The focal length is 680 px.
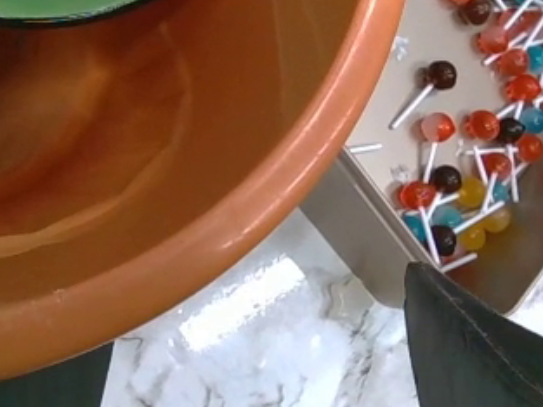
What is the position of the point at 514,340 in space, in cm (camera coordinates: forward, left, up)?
(9.7, -3.5, -2.0)

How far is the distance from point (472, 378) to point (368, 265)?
0.191m

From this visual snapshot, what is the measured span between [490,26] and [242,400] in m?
0.213

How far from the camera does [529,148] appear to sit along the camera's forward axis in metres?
0.332

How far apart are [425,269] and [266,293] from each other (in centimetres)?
15.3

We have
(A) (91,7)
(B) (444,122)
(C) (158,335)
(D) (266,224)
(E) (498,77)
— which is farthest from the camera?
(E) (498,77)

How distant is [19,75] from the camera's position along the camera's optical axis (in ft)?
0.720

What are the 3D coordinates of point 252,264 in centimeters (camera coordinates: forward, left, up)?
(28.1, 0.8, -2.5)

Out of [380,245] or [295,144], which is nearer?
[295,144]

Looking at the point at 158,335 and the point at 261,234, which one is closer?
the point at 261,234

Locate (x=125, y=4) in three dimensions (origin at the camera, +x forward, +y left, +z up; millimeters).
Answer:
(153, 33, 45)

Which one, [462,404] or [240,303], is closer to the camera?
[462,404]

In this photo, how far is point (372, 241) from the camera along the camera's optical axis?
0.266 metres

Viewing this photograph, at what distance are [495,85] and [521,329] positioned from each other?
0.856 feet

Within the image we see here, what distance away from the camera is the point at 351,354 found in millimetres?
302

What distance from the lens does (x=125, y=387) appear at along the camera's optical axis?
0.257 meters

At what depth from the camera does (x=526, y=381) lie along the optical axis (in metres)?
0.082

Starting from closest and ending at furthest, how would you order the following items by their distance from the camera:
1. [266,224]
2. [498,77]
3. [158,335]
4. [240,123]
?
1. [266,224]
2. [240,123]
3. [158,335]
4. [498,77]

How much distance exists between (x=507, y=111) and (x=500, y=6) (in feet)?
0.172

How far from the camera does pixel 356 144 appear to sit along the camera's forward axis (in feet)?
0.992

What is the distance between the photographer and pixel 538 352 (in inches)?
3.62

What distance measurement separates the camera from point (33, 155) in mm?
219

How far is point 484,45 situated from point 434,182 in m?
0.076
